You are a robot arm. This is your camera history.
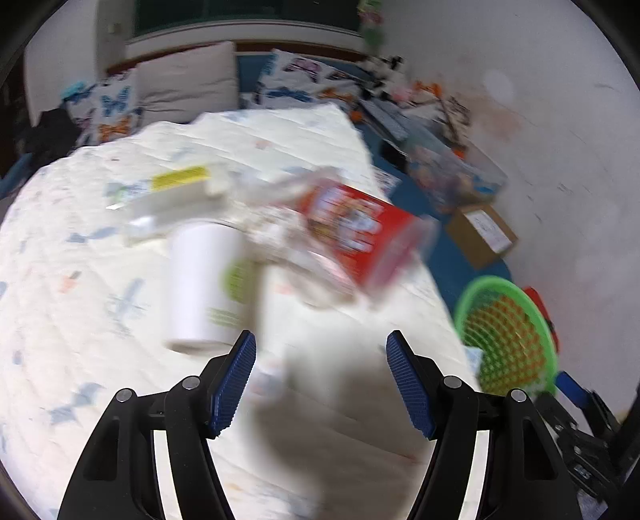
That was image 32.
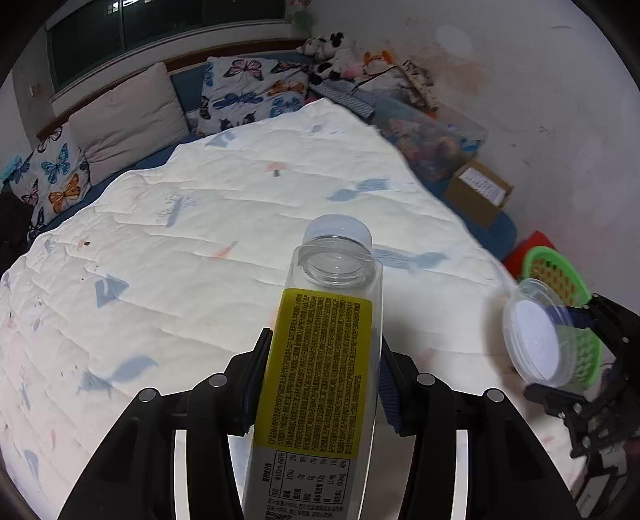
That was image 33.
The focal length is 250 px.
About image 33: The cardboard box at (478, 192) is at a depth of 65.9 centimeters.
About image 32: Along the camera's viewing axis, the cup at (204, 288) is 14.4 centimeters out.
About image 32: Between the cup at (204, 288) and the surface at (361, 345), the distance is 13.2 centimeters.
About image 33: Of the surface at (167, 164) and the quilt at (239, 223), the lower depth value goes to the quilt at (239, 223).
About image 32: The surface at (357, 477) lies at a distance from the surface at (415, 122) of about 110.7 centimeters.
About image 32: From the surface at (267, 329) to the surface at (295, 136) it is 33.1 centimeters.
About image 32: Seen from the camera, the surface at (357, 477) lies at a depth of 13.6 centimeters.
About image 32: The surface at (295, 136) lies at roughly 37.4 centimeters from the camera.
